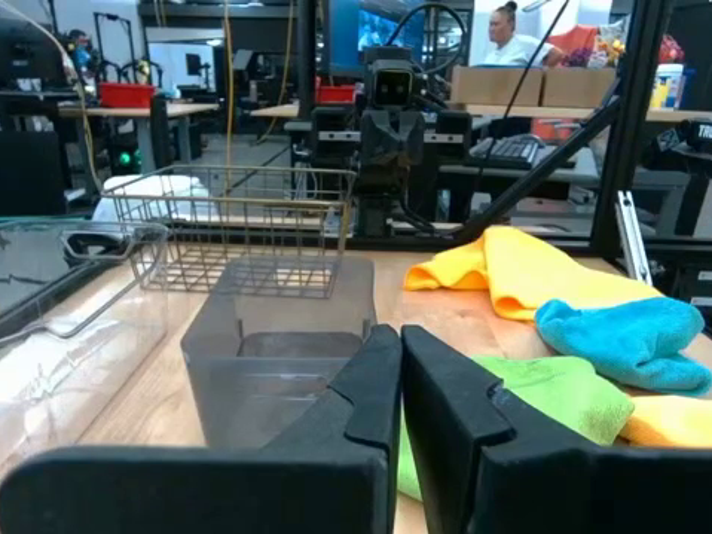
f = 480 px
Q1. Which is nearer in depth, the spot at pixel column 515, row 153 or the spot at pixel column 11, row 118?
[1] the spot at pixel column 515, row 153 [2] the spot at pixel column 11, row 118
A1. [1] the spot at pixel column 515, row 153

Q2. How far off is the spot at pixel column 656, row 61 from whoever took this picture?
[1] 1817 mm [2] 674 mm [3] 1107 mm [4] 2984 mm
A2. [2] 674 mm

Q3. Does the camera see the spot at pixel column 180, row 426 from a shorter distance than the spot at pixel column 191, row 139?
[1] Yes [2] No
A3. [1] Yes

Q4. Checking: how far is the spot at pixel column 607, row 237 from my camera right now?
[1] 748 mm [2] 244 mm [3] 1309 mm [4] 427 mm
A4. [1] 748 mm

